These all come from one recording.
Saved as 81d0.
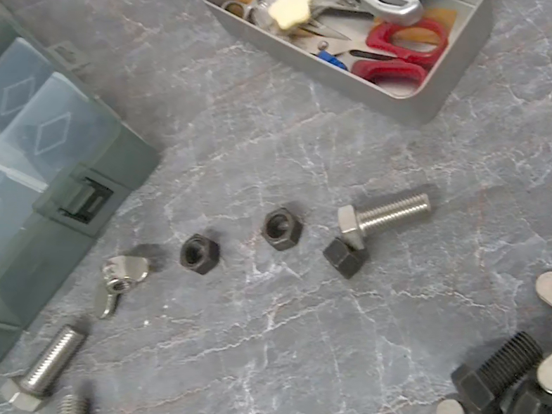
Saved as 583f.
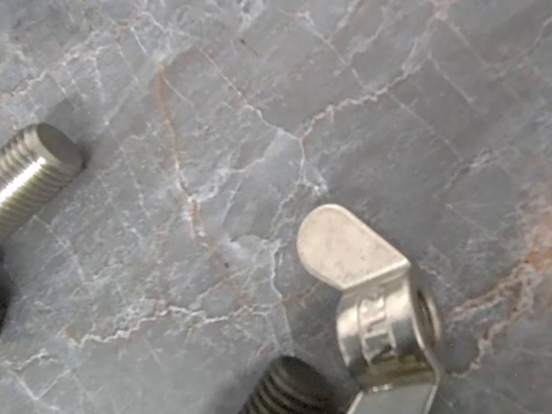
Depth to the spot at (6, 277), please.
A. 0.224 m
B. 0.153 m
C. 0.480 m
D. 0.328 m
B
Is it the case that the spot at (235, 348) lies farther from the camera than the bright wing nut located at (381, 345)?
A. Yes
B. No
A
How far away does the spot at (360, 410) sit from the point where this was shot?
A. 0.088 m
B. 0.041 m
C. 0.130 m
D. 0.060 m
A
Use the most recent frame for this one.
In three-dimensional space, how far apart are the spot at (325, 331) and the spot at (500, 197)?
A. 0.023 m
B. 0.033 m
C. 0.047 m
C
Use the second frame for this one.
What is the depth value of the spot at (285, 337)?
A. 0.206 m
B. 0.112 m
B
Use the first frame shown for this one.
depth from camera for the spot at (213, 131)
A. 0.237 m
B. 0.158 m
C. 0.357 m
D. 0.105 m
C
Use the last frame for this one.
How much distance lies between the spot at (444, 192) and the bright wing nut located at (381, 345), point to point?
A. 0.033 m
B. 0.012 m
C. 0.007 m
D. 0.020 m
A
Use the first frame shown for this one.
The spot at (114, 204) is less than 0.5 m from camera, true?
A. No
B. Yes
B
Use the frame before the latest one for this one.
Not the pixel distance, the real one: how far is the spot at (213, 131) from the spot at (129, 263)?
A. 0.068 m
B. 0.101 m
B
